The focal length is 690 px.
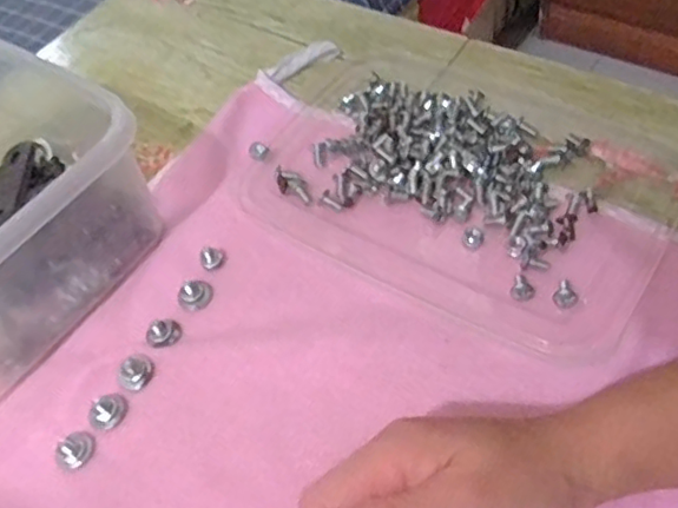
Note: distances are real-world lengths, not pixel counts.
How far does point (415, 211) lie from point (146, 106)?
219mm

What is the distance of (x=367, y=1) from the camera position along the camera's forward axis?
0.84 meters

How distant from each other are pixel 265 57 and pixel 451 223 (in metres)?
0.21

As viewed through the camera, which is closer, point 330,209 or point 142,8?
point 330,209

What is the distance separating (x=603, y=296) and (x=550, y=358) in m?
0.05

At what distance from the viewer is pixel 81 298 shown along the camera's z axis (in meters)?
0.39

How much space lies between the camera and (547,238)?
0.36 meters

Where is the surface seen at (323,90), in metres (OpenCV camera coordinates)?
(-0.010, -0.112, 0.476)

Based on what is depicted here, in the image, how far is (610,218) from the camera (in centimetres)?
37.0

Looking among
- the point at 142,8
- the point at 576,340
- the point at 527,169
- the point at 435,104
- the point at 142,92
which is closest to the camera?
the point at 576,340

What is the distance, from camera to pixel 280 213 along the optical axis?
405mm

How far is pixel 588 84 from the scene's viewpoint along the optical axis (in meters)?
0.43

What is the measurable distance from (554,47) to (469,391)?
166.5 centimetres

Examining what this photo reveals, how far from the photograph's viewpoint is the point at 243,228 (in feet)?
1.33

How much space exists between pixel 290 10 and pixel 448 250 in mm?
267

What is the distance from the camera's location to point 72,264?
0.40 m

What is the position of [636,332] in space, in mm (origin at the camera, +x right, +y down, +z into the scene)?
(145, 38, 330)

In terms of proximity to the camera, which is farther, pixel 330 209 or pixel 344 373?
pixel 330 209

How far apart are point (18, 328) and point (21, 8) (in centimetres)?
53.6

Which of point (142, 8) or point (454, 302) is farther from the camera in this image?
point (142, 8)

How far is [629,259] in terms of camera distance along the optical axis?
13.94 inches

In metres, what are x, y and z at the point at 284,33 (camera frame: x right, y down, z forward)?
(-0.040, -0.164, 0.519)

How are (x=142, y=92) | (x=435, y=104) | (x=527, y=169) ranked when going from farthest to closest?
(x=142, y=92), (x=435, y=104), (x=527, y=169)
